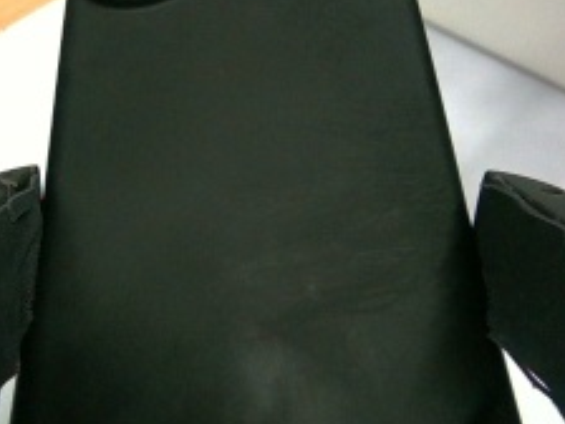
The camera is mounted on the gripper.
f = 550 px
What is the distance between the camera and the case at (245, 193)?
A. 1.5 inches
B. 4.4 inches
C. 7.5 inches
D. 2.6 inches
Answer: B.
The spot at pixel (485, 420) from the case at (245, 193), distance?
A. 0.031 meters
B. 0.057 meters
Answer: B.
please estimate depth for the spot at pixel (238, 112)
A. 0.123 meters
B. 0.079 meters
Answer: A.
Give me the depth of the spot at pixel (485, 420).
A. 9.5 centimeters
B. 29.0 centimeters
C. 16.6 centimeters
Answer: A.
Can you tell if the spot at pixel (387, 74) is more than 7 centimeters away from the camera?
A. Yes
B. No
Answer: A.
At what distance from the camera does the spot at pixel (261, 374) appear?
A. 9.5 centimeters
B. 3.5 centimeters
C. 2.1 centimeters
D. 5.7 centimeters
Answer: A.
